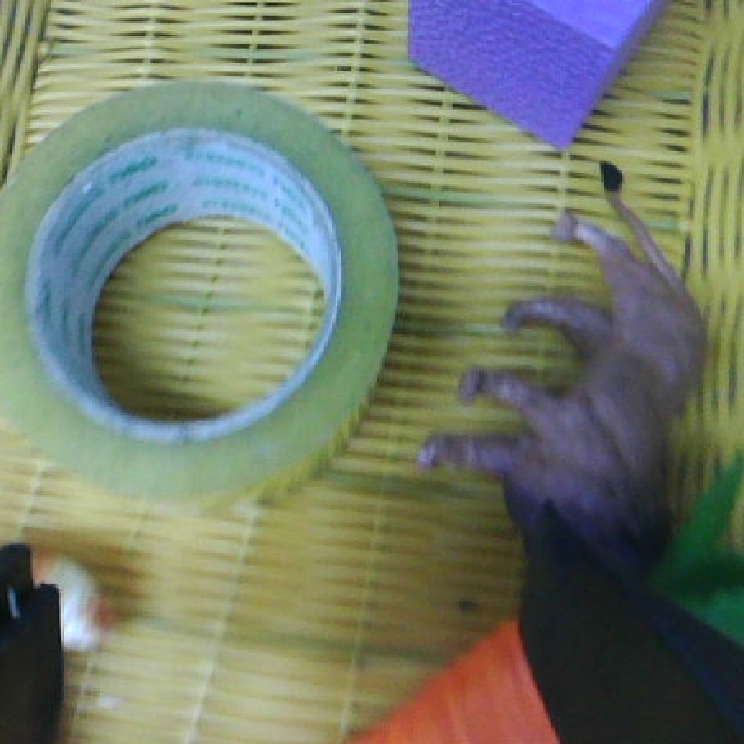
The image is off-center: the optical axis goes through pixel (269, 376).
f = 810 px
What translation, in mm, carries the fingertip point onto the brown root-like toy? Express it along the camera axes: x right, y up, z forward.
(85, 27, 97)
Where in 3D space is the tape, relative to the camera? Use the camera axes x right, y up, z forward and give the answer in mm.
(26, 15, 203)
